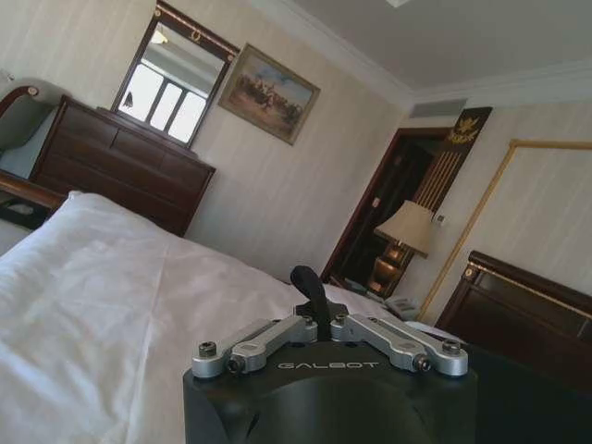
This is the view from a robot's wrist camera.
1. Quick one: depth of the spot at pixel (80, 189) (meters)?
The spot at pixel (80, 189) sits about 2.65 meters away.
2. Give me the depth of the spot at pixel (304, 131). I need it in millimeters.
3552 millimeters, roughly.
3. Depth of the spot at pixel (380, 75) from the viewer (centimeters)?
Approximately 365 centimeters.
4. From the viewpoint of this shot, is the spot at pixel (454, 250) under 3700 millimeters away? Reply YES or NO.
YES
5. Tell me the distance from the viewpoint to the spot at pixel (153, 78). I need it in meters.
The camera is 3.01 meters from the spot at pixel (153, 78).
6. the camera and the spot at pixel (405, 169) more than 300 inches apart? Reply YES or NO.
NO
